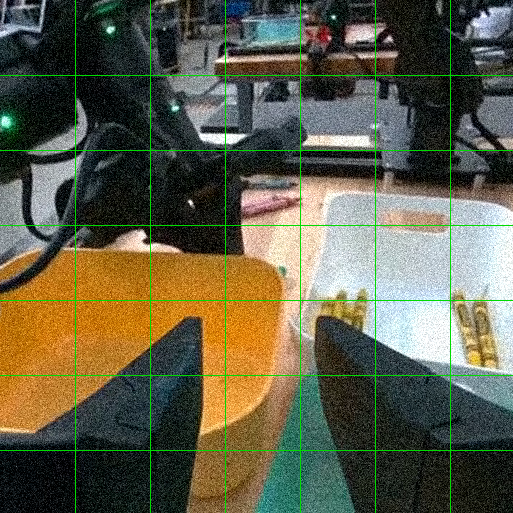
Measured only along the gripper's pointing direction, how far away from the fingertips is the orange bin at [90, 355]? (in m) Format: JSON {"answer_m": 0.207}
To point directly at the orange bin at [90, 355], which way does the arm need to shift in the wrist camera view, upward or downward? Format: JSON {"answer": "down"}
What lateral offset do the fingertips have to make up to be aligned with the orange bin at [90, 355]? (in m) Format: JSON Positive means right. {"right_m": -0.110}
